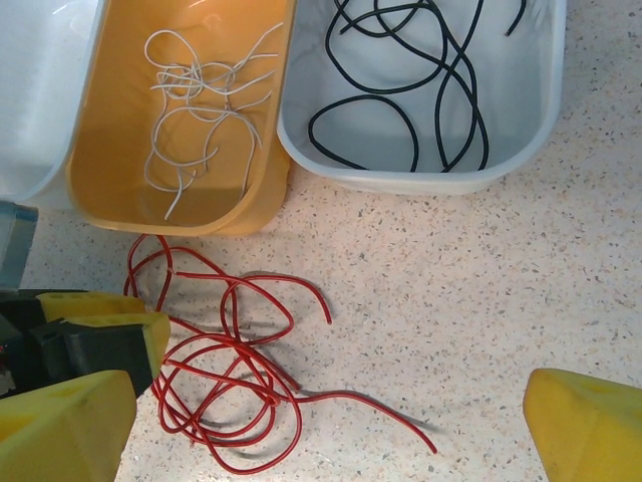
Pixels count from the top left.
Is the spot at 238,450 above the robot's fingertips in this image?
No.
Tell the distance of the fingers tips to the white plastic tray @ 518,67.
Estimated at 27.1 cm.
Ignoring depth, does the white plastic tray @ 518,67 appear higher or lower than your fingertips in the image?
The white plastic tray @ 518,67 is higher in the image.
